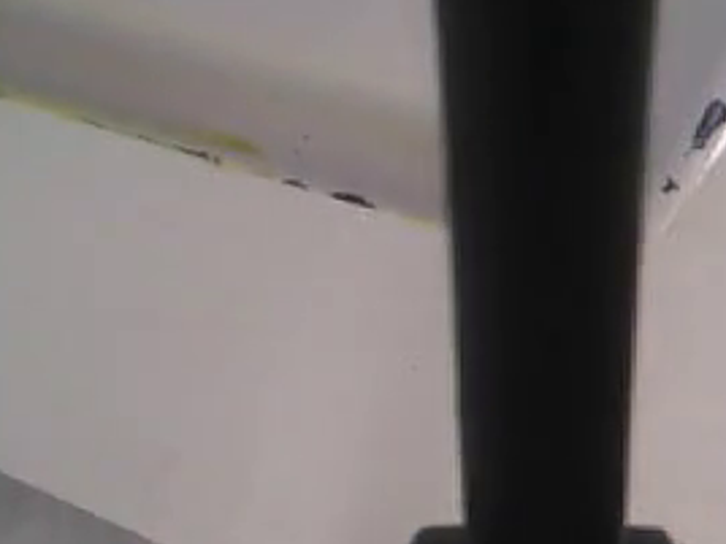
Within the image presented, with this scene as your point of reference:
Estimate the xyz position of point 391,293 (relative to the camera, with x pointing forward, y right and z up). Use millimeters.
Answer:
(298, 6, -5)

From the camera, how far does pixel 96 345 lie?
0.414 m

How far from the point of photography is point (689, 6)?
0.161 metres

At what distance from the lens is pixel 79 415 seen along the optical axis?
0.520 m

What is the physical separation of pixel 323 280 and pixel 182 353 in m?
0.103

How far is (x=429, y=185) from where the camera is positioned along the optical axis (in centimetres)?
22.5

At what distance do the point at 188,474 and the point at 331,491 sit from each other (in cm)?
8.0

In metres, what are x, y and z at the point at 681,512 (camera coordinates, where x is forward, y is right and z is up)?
(0.391, 0.095, -0.072)

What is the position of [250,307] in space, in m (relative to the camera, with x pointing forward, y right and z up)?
(0.335, -0.027, -0.009)

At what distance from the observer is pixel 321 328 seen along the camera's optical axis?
334 mm

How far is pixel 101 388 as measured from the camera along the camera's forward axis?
0.465 meters

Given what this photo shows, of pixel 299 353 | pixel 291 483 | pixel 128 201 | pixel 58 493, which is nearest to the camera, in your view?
pixel 128 201

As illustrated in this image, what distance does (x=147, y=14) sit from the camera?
21.2 cm

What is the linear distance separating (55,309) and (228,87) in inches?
7.30

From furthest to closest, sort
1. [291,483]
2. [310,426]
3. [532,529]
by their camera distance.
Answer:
[291,483] → [310,426] → [532,529]

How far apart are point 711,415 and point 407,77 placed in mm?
141

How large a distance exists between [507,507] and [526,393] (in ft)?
0.035

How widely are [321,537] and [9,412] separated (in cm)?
14.6

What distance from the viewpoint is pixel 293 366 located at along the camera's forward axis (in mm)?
370

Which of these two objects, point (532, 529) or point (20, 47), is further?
point (20, 47)

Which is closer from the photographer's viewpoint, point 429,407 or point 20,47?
point 20,47

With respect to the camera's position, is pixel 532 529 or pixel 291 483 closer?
pixel 532 529

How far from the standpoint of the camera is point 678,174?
0.611 ft
